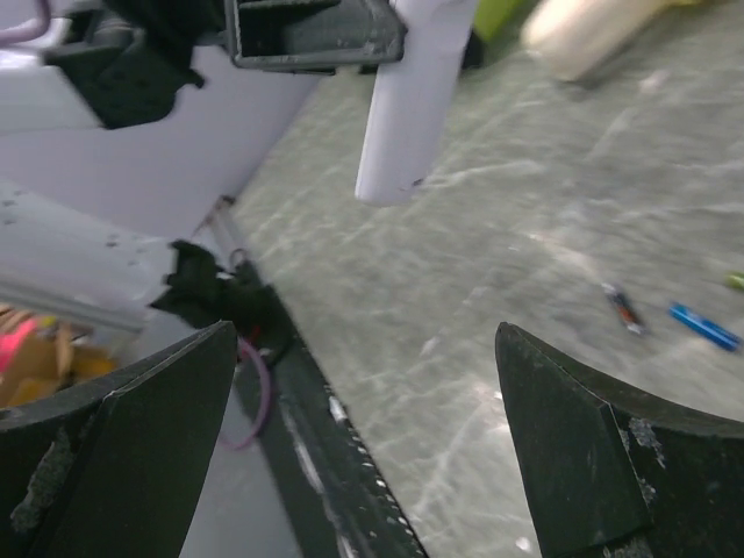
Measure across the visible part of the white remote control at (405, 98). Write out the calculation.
True size ≈ 3.3 cm
Edges: (373, 92), (447, 106)
Apparent size = √((447 − 373)² + (106 − 92)²) = 75 px
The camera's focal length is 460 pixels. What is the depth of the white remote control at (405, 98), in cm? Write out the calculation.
Distance from the camera = focal length × true size ÷ apparent size = 460 × 3.3 ÷ 75 = 20.2 cm
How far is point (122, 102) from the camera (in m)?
0.30
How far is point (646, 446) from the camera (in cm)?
6.4
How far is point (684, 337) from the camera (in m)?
0.31
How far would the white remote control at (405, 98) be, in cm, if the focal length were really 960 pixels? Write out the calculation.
Distance from the camera = focal length × true size ÷ apparent size = 960 × 3.3 ÷ 75 = 42.2 cm
